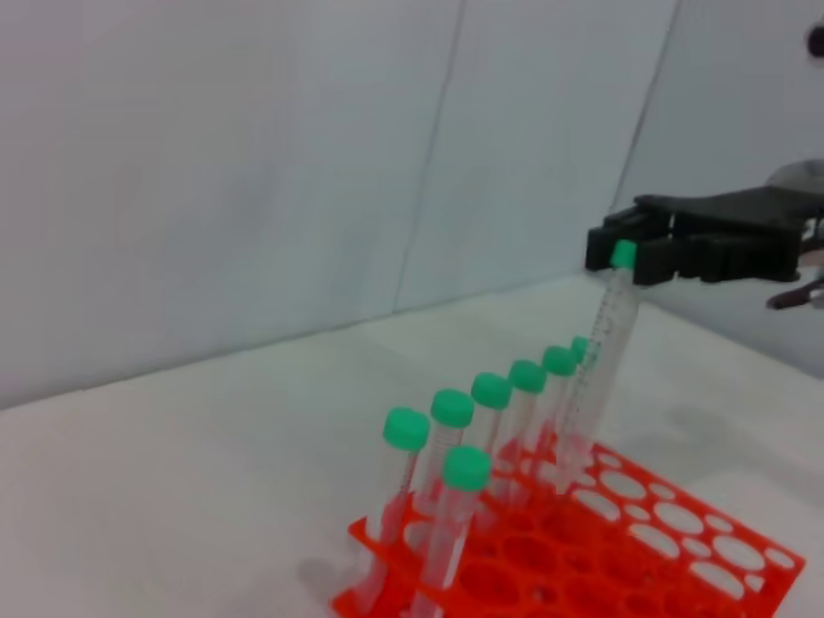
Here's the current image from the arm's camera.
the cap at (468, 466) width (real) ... 1.9 centimeters.
